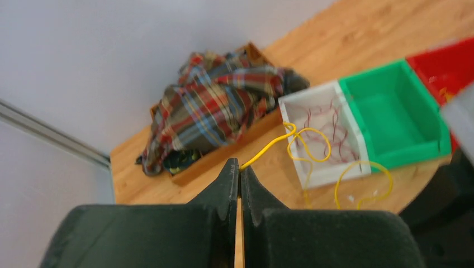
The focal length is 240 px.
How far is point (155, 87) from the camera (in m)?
0.655
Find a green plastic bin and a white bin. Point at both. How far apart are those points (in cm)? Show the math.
Green plastic bin: pixel (394, 106), depth ≈ 47.9 cm
White bin: pixel (314, 108), depth ≈ 51.0 cm
Difference in the image plane ≈ 15.1 cm
Depth difference = 51.0 - 47.9 = 3.1 cm
Total distance = √(difference in the image plane² + depth difference²) = √(15.1² + 3.1²) = 15.4 cm
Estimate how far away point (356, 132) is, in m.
0.403
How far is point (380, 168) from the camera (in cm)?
40.6
